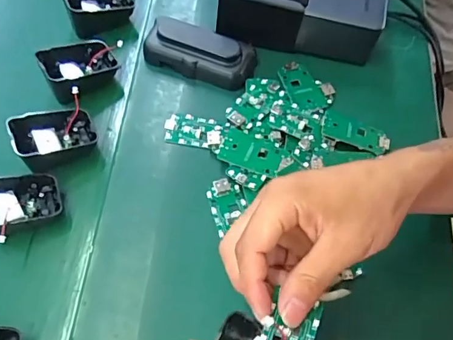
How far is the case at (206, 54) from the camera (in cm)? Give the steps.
Edges: (147, 35), (253, 73)
Actual size ≈ 10.9 cm
Apparent size = sqrt((253 - 147)^2 + (73 - 35)^2) = 113 px
Focal length ≈ 440 px
Distance from the camera = focal length * actual size / apparent size = 440 * 10.9 / 113 = 42.4 cm
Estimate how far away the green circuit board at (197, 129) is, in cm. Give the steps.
Edges: (164, 126), (222, 136)
Actual size ≈ 5.3 cm
Apparent size = sqrt((222 - 164)^2 + (136 - 126)^2) = 59 px
Distance from the camera = focal length * actual size / apparent size = 440 * 5.3 / 59 = 39.5 cm
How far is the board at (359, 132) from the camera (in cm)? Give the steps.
Edges: (322, 121), (389, 149)
Actual size ≈ 6.6 cm
Apparent size = sqrt((389 - 322)^2 + (149 - 121)^2) = 73 px
Distance from the camera = focal length * actual size / apparent size = 440 * 6.6 / 73 = 39.8 cm
